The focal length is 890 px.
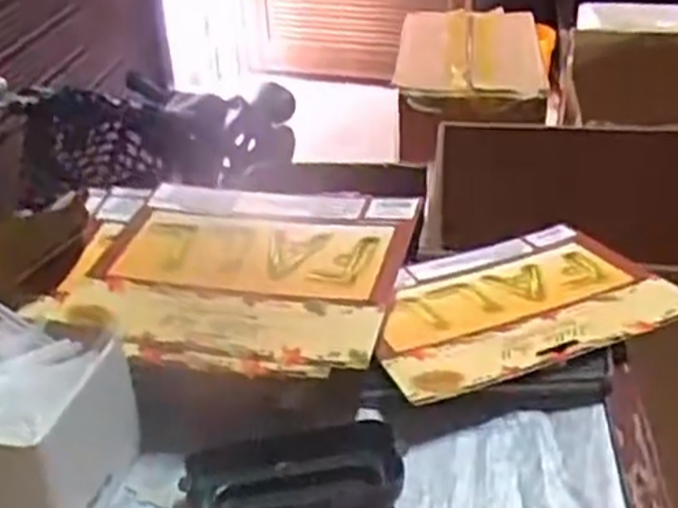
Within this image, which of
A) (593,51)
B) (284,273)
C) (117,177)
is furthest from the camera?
(593,51)

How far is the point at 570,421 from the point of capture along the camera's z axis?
494 millimetres

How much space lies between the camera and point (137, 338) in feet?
1.672

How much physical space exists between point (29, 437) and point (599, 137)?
105.3 centimetres

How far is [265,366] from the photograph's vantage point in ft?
1.571

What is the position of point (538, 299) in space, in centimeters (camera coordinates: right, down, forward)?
(13.1, 3.0, 57.6)

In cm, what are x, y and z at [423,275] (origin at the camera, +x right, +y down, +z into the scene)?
(5.9, 1.5, 62.0)

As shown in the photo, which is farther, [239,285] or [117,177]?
[117,177]

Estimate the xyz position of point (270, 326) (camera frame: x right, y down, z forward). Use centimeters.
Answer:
(-3.9, 4.1, 50.4)

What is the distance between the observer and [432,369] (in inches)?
20.21

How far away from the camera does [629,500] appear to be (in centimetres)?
42.9

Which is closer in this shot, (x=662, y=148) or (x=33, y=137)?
(x=33, y=137)

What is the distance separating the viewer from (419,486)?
0.463 m

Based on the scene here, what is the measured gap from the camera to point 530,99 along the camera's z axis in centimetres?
144.2

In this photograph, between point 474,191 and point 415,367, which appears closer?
point 415,367

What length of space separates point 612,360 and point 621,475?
0.087 m

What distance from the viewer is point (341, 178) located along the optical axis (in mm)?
1404

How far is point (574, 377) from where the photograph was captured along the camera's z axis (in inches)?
19.79

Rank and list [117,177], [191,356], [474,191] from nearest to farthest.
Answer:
[191,356] < [117,177] < [474,191]

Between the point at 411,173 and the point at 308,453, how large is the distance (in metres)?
1.019

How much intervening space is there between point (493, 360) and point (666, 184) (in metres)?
0.962

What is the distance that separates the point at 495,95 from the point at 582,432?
3.578 ft

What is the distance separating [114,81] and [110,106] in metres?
0.642
